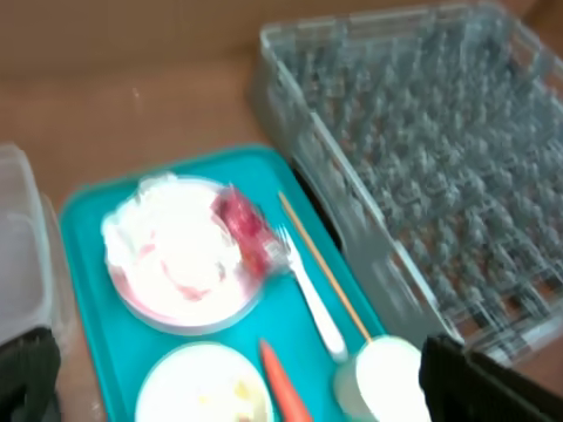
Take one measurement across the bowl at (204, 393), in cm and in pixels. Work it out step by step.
Actual size: about 11.6 cm
Opposite edges: (143, 382), (263, 382)
Size in the image = 263 - 143 = 120 px
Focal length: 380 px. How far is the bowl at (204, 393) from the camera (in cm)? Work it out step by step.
Distance = focal length * actual size / size in the image = 380 * 11.6 / 120 = 36.7 cm
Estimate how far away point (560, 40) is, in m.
0.840
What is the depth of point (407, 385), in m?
0.333
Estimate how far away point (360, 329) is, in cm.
44.4
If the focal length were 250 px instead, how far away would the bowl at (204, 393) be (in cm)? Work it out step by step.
Distance = focal length * actual size / size in the image = 250 * 11.6 / 120 = 24.2 cm
